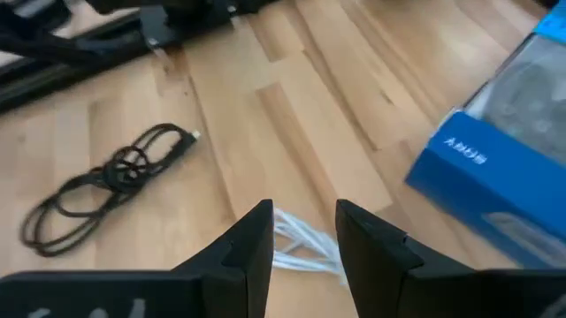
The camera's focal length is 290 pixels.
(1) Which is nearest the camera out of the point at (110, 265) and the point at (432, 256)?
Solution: The point at (432, 256) is nearer.
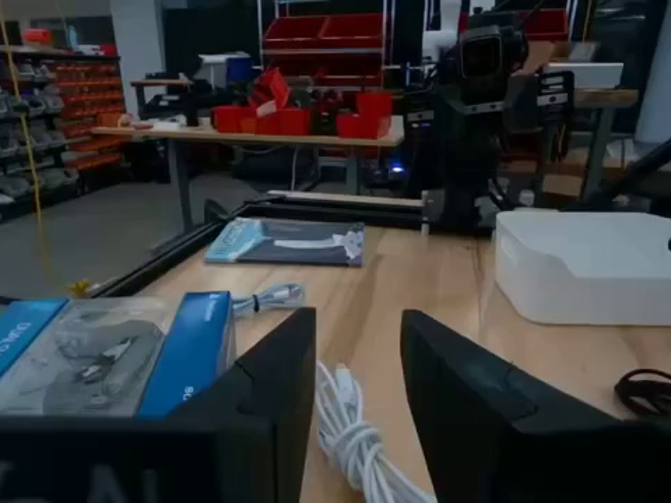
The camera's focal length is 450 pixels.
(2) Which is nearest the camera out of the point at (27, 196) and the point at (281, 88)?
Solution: The point at (281, 88) is nearer.
